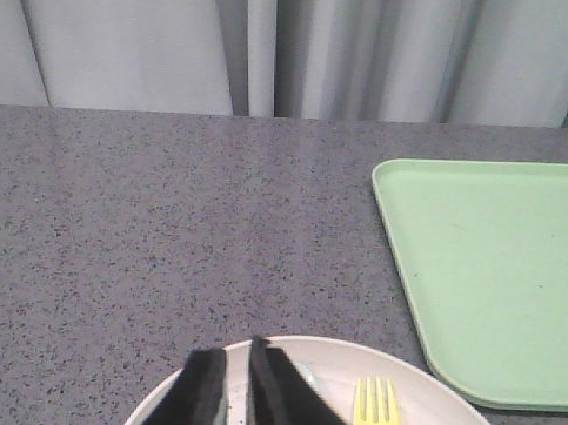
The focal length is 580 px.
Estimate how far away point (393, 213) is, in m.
0.466
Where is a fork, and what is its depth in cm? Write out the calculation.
Position in the image: (375, 406)
Edges: (353, 420), (399, 420)
Apparent size = 399 - 353 = 46 px
True size ≈ 2.3 cm
Distance from the camera = focal length * true size / apparent size = 580 * 2.3 / 46 = 29.0 cm
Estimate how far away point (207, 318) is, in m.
0.370
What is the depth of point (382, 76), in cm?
60.4
